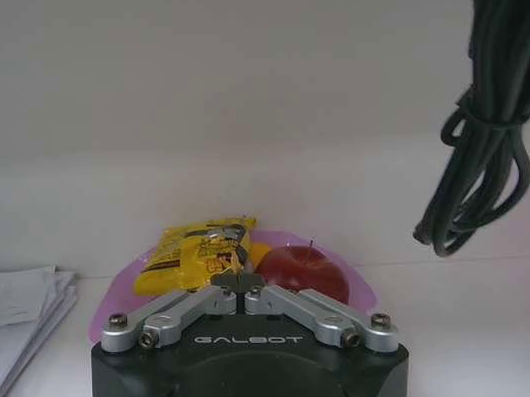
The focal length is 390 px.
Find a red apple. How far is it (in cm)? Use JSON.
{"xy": [297, 268], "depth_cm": 29.8}
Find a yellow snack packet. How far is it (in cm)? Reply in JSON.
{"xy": [192, 253], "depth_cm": 32.4}
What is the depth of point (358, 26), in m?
0.335
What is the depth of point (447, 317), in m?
0.349
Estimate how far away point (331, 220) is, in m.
0.408
